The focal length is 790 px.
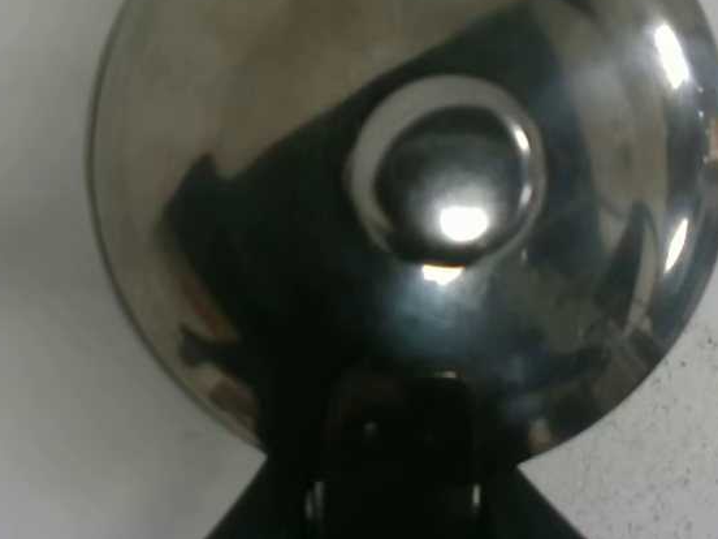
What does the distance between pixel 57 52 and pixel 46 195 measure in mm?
35

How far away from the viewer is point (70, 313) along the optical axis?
190 mm

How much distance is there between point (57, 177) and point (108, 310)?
0.034 meters

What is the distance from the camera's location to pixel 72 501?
0.617 ft

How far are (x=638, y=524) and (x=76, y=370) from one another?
136mm

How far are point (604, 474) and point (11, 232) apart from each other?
0.151 m

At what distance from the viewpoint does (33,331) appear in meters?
0.190

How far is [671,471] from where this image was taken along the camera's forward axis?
18.7 centimetres

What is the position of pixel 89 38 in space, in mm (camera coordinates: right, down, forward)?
(-65, -56, 192)

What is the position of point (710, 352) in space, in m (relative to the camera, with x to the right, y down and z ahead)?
(0.082, 0.019, 0.187)

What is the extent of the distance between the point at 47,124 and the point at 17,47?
20 millimetres

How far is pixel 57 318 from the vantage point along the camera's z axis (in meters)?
0.190

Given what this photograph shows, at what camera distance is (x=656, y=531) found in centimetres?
18.6

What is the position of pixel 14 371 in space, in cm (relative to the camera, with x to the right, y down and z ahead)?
(-8.1, 2.4, 19.0)

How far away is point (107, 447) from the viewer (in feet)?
0.618

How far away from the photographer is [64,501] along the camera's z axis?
188 mm

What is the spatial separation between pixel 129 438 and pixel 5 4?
109mm

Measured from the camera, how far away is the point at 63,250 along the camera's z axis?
0.190 m
